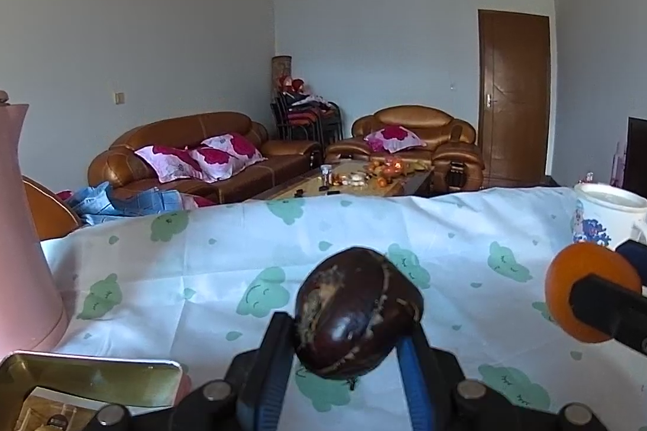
1. A curtain drawn across the picture starting from the left side would cover which first, the dark purple-brown fruit @ <356, 305> or the white mug?
the dark purple-brown fruit
2. If you removed whichever of the white mug or the dark purple-brown fruit @ <356, 305> is further right in the image, which would remain?
the dark purple-brown fruit
3. Is the claim 'the dark purple-brown fruit @ <356, 305> is nearer the camera than the white mug' true?
yes
4. If a portrait-mode effect kept the foreground crisp and blurred the background, which of the white mug or the dark purple-brown fruit @ <356, 305> would end up sharper?
the dark purple-brown fruit
